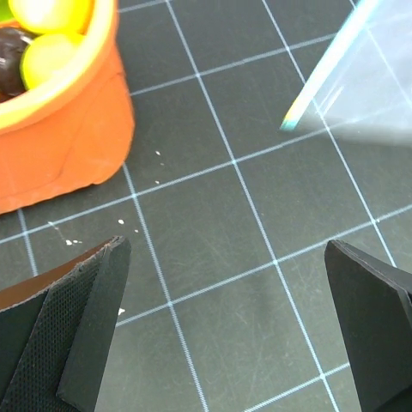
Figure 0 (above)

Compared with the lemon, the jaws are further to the right in the image.
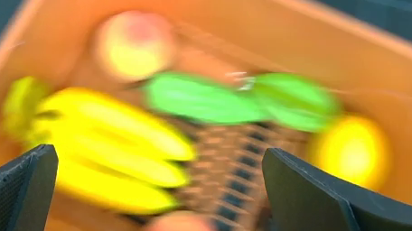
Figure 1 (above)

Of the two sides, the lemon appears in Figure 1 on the right.
